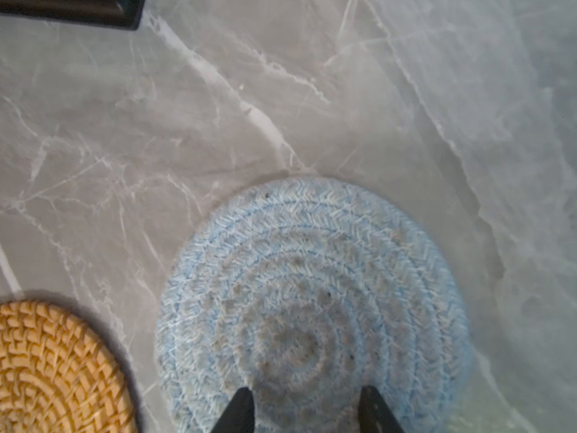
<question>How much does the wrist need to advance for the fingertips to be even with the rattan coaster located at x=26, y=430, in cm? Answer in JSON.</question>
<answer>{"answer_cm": 1.3}</answer>
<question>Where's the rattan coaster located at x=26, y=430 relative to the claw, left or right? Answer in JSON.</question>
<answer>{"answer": "left"}</answer>
